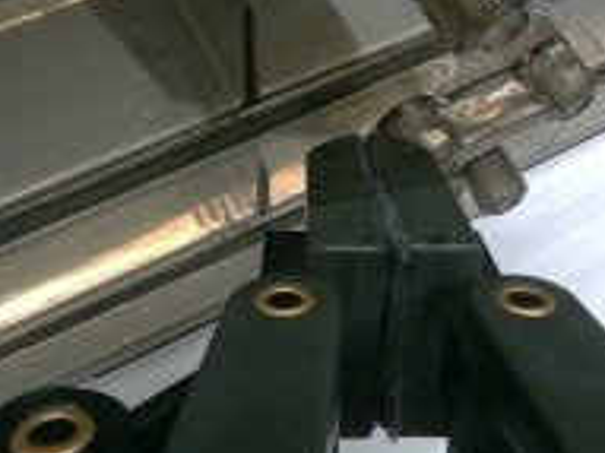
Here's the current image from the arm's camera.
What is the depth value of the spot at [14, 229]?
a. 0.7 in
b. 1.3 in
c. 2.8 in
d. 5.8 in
c. 2.8 in
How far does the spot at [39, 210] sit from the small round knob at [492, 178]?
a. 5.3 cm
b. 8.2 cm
b. 8.2 cm
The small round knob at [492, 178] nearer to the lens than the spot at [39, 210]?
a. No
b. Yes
a. No
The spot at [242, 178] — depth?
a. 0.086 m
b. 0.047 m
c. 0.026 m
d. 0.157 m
a. 0.086 m
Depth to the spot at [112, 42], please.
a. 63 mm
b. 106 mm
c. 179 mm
a. 63 mm
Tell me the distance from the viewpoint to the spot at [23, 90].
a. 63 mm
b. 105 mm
a. 63 mm
